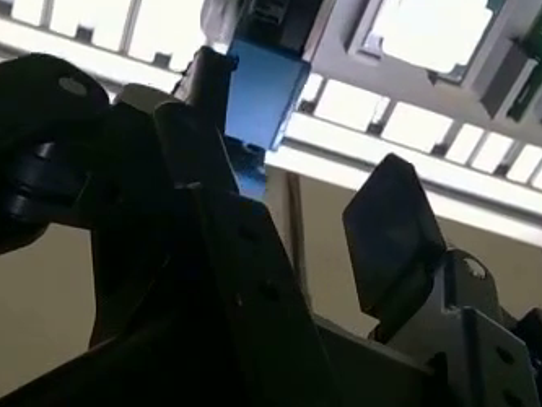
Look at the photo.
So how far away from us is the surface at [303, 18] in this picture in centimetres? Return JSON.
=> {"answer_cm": 15.3}
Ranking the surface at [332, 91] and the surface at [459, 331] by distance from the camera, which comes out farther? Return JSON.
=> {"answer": "surface at [332, 91]"}
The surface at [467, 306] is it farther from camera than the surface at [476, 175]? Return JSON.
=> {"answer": false}
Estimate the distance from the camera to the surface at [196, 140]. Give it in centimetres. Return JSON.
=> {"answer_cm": 11.2}
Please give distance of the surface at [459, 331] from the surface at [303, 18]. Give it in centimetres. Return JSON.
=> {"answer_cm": 8.6}
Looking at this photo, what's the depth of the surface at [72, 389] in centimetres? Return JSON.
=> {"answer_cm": 6.9}
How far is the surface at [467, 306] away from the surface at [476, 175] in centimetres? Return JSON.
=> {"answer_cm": 27.0}
